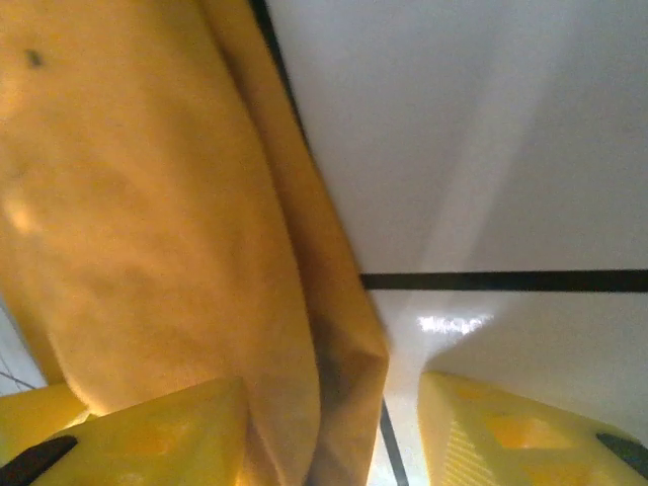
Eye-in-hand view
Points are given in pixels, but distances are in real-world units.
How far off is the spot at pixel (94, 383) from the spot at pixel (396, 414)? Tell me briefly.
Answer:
About 9.6 cm.
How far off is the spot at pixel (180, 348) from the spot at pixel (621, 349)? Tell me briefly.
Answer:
About 9.4 cm.
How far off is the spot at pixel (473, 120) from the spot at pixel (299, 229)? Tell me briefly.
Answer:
About 4.1 cm.
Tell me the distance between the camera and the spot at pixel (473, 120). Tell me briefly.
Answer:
About 6.2 cm.
